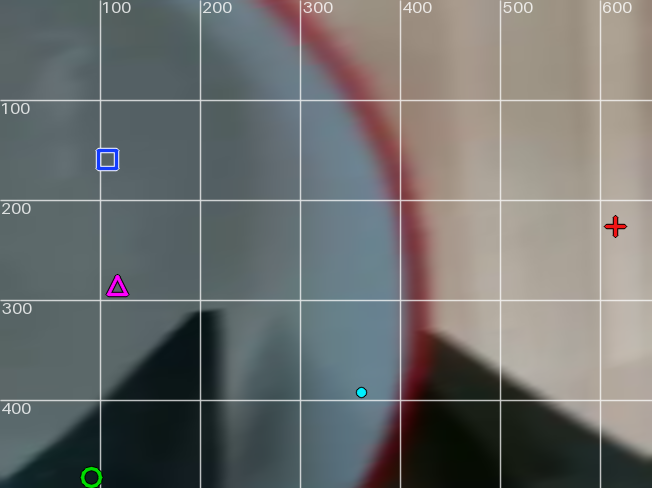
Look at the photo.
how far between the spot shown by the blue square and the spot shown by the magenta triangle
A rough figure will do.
26 millimeters.
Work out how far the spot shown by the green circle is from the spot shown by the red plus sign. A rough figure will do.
160 millimeters.
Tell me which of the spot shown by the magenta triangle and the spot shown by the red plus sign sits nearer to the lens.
The spot shown by the magenta triangle.
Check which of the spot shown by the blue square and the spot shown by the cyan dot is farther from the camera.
The spot shown by the blue square.
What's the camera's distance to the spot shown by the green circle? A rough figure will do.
60 millimeters.
